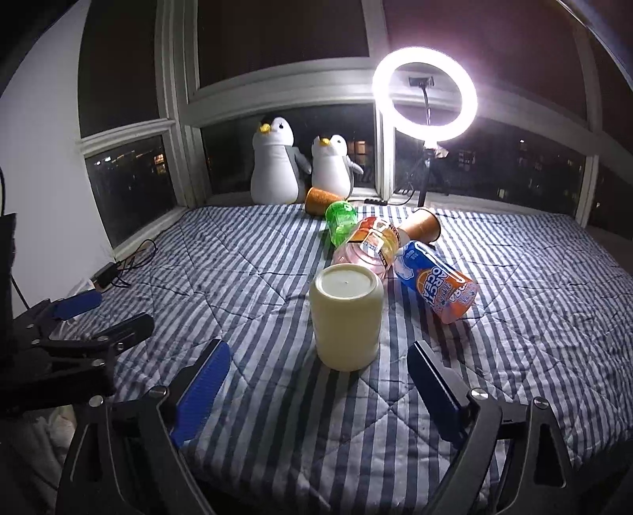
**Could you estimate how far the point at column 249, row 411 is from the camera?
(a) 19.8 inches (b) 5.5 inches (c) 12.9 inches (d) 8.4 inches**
d

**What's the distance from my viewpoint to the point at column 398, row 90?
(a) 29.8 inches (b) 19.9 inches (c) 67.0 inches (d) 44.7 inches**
b

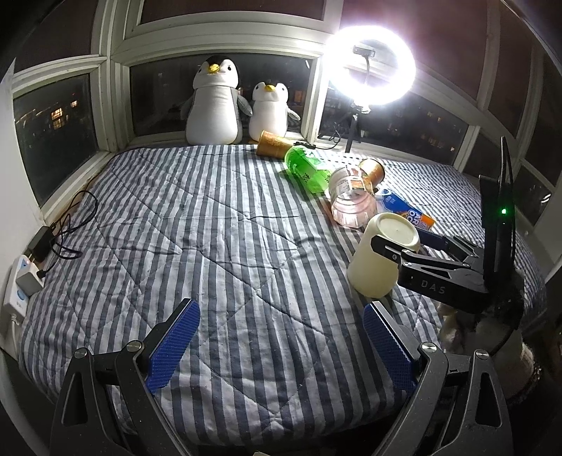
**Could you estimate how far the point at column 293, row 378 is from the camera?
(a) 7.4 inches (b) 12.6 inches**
a

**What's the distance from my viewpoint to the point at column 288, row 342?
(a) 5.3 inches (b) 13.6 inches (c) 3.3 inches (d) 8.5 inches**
d

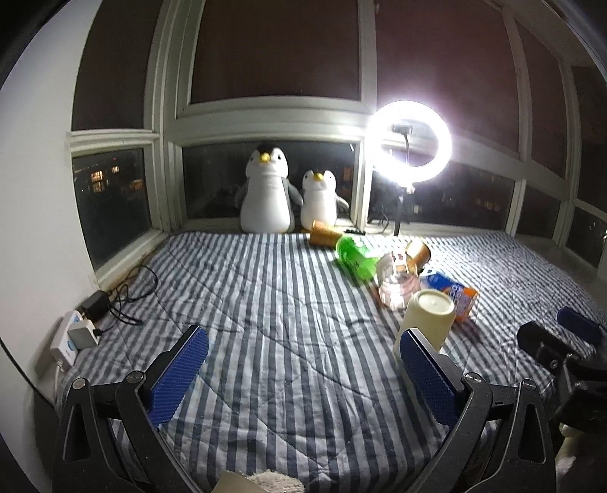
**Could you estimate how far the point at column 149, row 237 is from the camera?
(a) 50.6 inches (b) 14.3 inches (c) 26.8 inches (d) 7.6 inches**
c

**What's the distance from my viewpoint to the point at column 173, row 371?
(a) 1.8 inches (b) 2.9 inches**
b

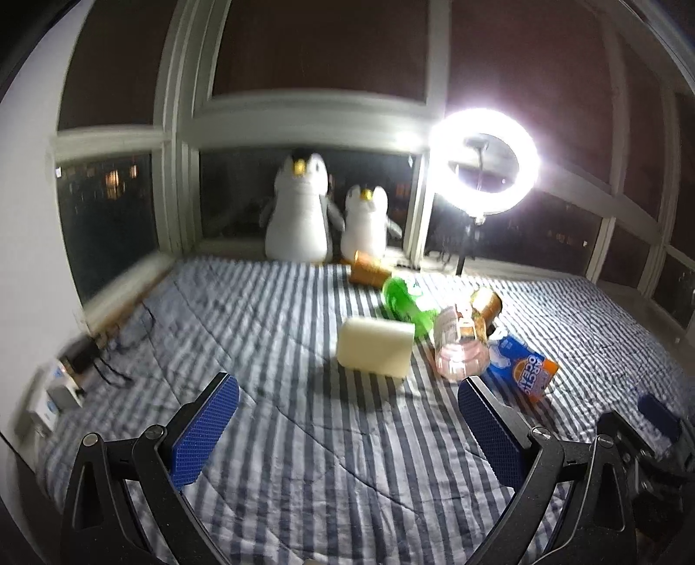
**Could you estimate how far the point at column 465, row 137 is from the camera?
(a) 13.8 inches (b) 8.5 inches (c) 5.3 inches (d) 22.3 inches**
d

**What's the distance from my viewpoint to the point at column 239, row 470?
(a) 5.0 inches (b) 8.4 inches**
b

